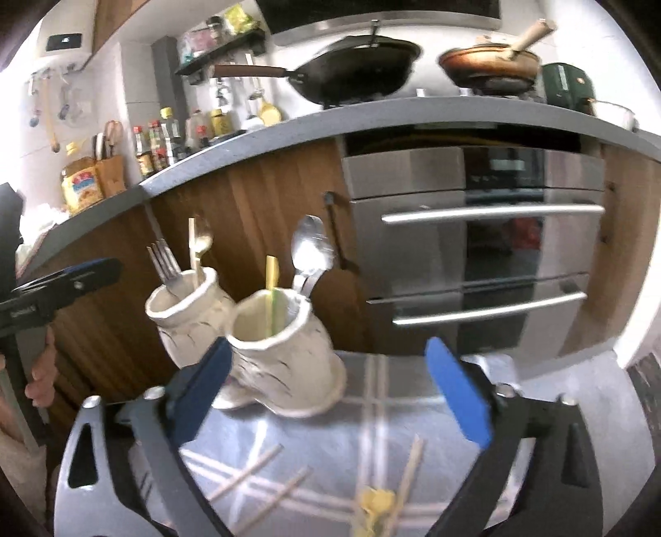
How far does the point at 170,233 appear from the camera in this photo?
534mm

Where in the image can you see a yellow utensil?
[376,504]

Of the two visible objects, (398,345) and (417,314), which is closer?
(417,314)

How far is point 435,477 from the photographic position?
0.15 metres

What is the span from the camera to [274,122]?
2.760 feet

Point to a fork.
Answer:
[163,260]

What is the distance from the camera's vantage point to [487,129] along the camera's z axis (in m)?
0.40

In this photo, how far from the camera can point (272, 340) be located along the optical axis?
18.7 cm

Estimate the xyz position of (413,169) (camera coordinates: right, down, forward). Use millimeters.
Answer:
(143, -169, 383)

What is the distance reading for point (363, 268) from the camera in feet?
1.62

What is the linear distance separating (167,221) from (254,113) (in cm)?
61.0

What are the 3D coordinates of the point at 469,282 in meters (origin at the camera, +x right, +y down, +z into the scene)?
(0.293, 0.024, 0.469)

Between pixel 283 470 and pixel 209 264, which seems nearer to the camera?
pixel 283 470

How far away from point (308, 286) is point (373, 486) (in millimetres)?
194

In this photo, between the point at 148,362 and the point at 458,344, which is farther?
the point at 458,344

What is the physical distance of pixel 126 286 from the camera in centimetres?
42.9

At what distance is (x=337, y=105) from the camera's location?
578 millimetres

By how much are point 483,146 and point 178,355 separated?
51.8cm

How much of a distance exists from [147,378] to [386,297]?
581mm

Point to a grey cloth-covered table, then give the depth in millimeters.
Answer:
(372, 397), 248 millimeters
